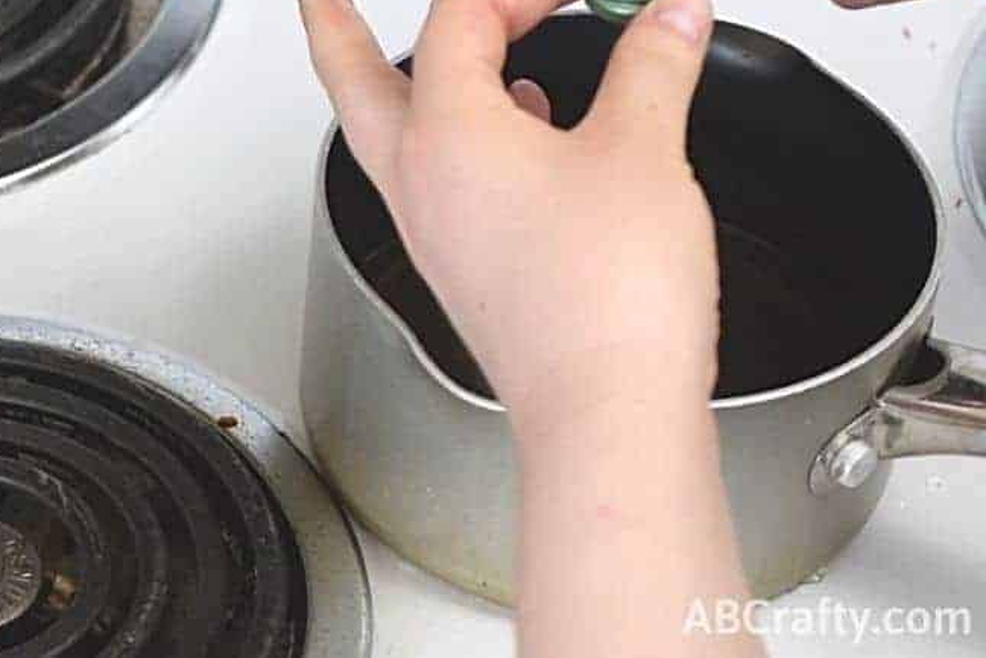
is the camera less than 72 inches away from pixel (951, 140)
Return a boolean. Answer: True
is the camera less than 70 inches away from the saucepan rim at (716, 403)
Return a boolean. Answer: True
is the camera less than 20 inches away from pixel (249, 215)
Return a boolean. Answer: False
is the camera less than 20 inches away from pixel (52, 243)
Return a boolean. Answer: False
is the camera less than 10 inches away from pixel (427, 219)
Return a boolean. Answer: False
